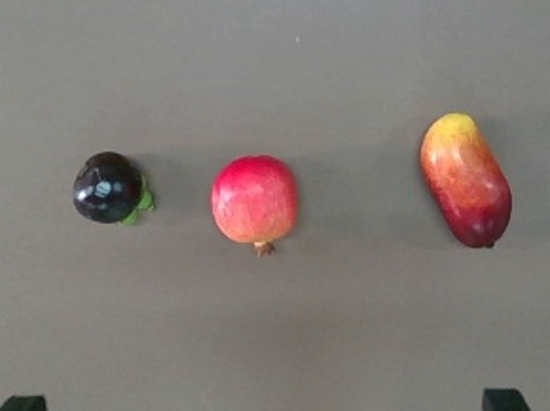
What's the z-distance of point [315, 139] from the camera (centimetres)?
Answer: About 67.0 cm.
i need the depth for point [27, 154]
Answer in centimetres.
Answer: About 69.4 cm.
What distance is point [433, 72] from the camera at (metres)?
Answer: About 0.647 m.
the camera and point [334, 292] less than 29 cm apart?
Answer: No.
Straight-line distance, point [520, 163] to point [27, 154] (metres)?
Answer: About 0.456 m.
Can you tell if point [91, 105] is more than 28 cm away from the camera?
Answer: Yes.
